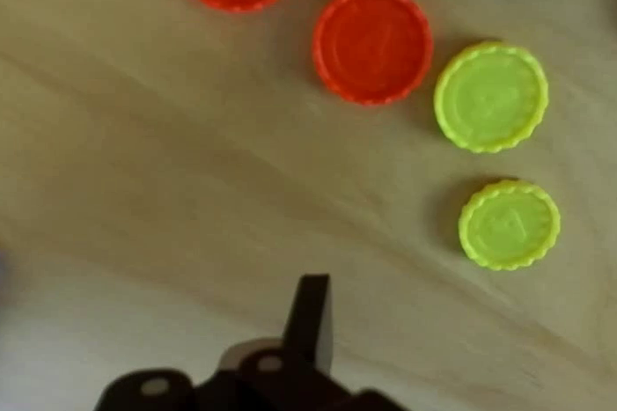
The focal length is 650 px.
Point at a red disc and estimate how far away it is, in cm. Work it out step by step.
Position in the image: (373, 45)
Opposite edges: (310, 44), (432, 44)
Span in pixels = 432 - 310 = 122 px
Actual span ≈ 3.2 cm
Distance = focal length · actual span / span in pixels = 650 · 3.2 / 122 = 17.0 cm
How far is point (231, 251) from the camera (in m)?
0.212
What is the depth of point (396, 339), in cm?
23.8
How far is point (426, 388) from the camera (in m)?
0.253
